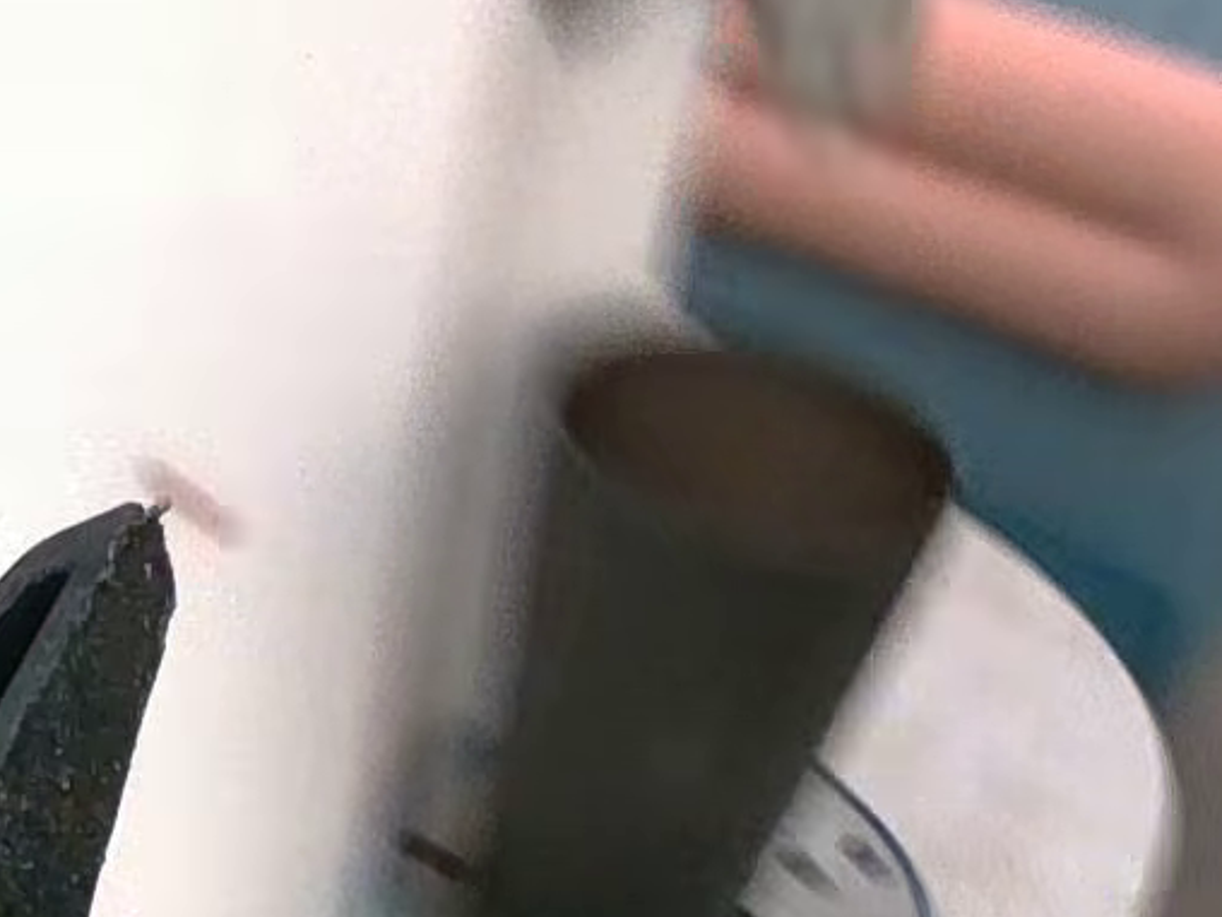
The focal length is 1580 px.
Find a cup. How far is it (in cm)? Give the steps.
Location: (749, 484)
Edges: (528, 594), (821, 740)
Size in pixels = sqrt((821 - 528)^2 + (740 - 594)^2) = 327 px
Physical size ≈ 6.1 cm
Depth = focal length * physical size / size in pixels = 1580 * 6.1 / 327 = 29.5 cm
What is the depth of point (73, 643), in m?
0.116
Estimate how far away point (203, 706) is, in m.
0.310
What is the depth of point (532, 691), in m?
0.303
